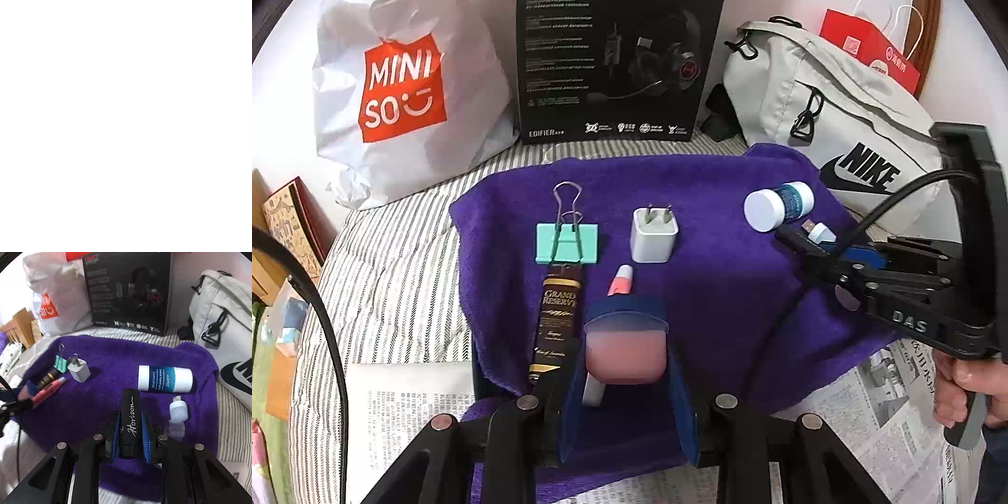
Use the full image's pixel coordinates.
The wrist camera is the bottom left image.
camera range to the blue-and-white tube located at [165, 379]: 15 cm.
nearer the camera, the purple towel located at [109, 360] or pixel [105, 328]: The purple towel located at [109, 360].
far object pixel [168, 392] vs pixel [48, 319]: Pixel [48, 319].
